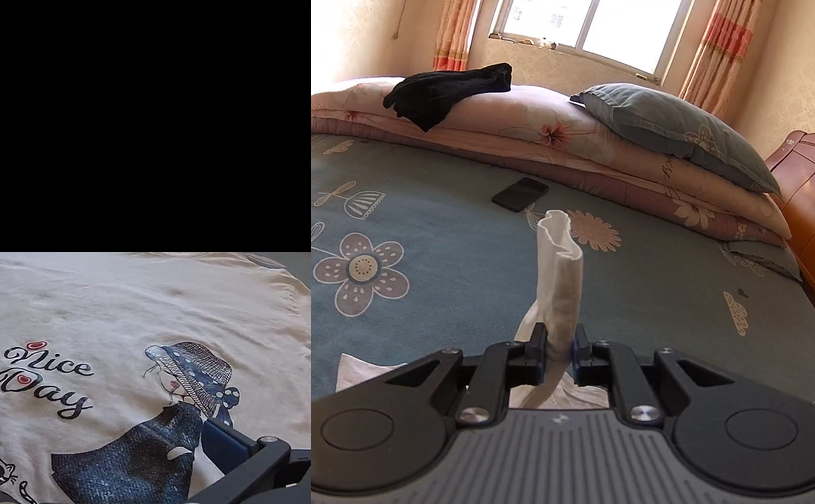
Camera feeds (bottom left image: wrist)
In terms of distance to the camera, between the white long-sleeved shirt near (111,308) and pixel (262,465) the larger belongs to the white long-sleeved shirt near (111,308).
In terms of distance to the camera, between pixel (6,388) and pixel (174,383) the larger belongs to pixel (174,383).
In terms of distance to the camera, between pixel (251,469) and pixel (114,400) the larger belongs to pixel (114,400).
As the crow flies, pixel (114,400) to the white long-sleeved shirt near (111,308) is 10.8 cm.
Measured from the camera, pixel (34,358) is 19.7 cm away.
